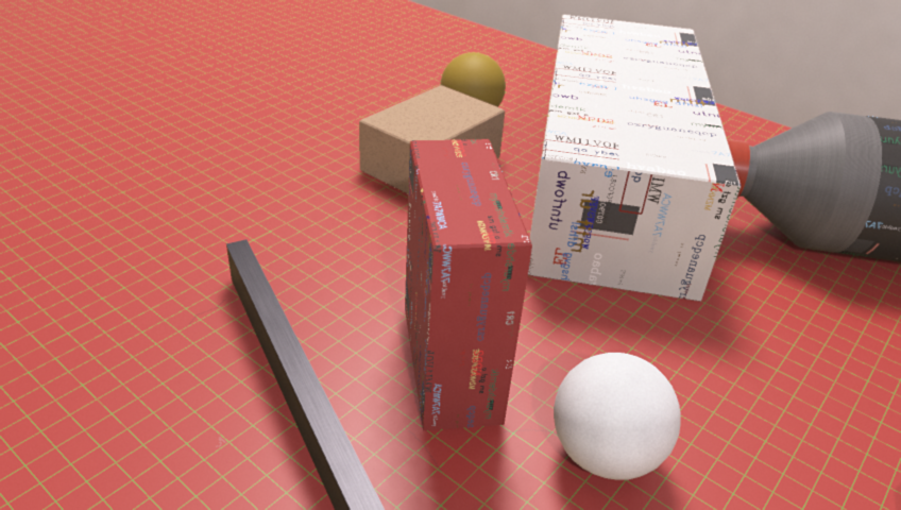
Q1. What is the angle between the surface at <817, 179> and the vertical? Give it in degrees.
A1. 23°

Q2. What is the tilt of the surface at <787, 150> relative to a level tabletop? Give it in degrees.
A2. 41°

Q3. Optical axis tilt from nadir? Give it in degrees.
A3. 54°

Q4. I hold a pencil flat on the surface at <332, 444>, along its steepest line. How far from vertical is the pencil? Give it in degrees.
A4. 90°

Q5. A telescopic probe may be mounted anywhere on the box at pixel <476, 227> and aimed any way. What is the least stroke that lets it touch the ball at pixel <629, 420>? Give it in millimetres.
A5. 16 mm

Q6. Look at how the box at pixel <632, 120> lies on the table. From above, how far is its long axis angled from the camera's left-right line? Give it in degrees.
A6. 80°

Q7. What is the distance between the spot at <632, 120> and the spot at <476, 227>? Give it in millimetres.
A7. 152 mm

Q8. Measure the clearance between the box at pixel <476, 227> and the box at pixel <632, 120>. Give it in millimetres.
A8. 35 mm

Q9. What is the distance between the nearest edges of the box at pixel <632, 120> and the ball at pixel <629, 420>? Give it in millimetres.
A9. 78 mm

